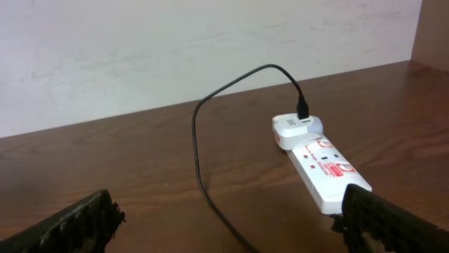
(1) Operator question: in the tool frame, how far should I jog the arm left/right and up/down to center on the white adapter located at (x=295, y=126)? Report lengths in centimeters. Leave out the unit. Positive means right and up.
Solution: (10.8, -7.2)
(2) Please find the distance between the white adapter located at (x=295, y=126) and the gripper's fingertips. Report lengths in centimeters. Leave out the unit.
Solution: 27.2
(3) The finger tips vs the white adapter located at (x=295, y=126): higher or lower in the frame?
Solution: lower
